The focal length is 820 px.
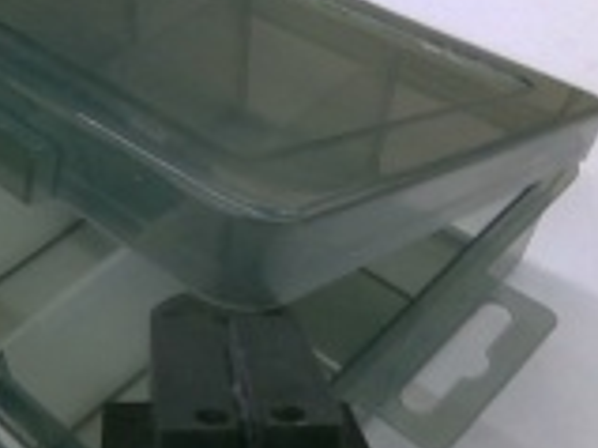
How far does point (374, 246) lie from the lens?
0.412 ft

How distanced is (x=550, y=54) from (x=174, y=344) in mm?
226

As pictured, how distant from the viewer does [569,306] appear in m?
0.214

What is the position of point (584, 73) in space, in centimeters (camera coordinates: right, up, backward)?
(8.8, 4.6, -28.5)

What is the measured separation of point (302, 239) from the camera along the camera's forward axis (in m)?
0.099

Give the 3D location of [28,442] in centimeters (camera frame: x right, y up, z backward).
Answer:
(-4.3, -3.5, -12.3)

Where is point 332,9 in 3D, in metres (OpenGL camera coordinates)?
(0.007, 0.055, -0.223)

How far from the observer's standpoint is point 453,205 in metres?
0.152

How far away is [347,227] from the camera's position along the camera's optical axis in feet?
0.368

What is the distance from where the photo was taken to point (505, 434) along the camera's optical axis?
18.5 centimetres

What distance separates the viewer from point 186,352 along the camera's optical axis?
9.4 cm

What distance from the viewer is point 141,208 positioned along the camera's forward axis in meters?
0.106

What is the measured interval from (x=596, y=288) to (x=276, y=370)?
150 millimetres

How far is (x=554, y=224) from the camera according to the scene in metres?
0.234
